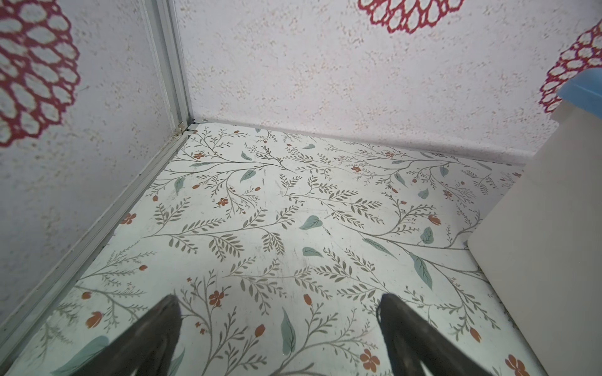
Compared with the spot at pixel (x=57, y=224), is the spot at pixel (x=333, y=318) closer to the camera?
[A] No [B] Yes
B
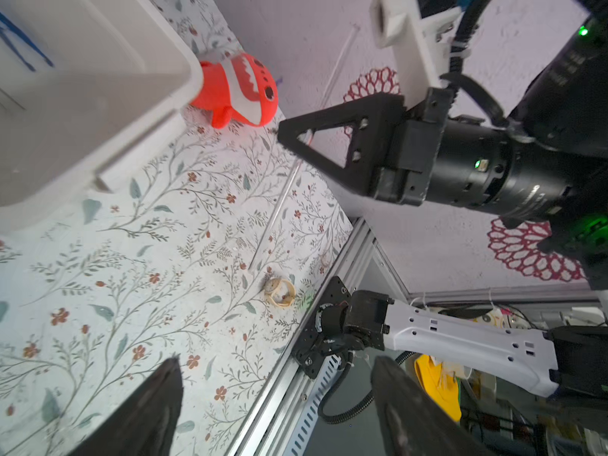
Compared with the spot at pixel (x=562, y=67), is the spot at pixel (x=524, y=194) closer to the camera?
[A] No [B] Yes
A
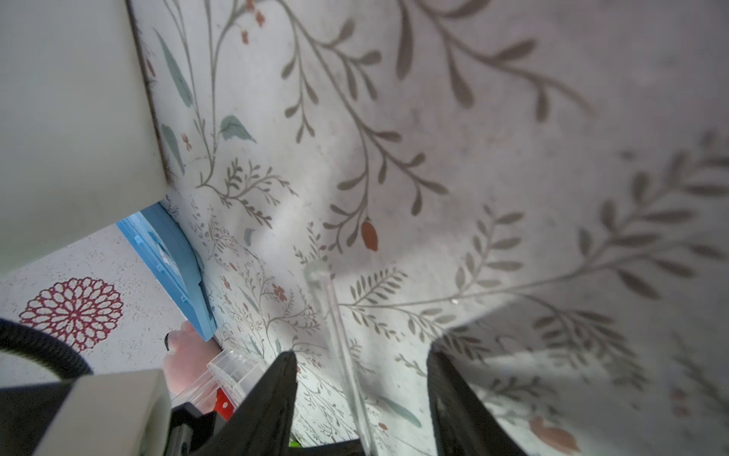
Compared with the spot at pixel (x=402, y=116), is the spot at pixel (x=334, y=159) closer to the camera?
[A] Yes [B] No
B
